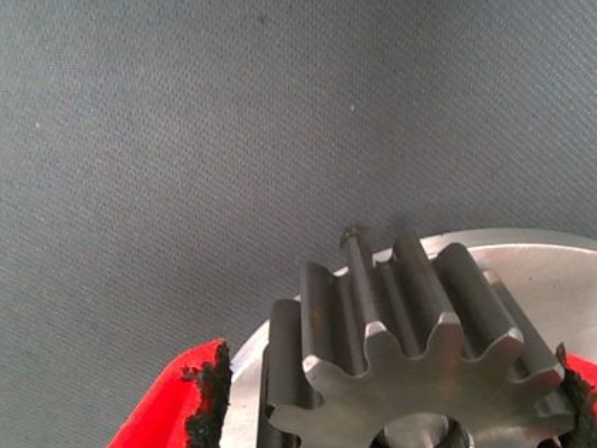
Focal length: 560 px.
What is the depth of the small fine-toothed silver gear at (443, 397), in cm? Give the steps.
Real size ≈ 4.5 cm
Endpoints: (261, 389), (567, 404)
Apparent size = √((567 - 261)² + (404 - 389)²) = 306 px
Distance from the camera = focal length · real size / apparent size = 560 · 4.5 / 306 = 8.2 cm
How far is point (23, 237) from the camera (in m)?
0.107
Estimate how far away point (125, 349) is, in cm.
12.0
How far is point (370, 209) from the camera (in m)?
0.111
